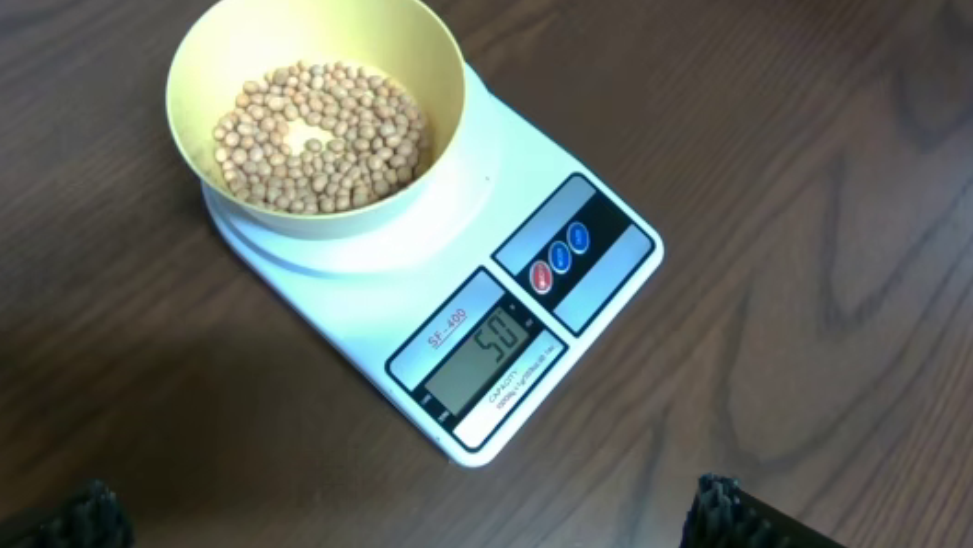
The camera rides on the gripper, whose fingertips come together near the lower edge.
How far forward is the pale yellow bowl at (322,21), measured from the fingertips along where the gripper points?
23.8 cm.
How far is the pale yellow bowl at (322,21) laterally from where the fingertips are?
4.1 cm to the left.
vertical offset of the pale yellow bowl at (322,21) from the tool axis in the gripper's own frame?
7.1 cm up.
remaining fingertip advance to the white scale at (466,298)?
17.8 cm.
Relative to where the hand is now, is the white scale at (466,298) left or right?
Right.
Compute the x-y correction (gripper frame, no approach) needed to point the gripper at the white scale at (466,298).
2.6 cm to the right / 4.4 cm down.
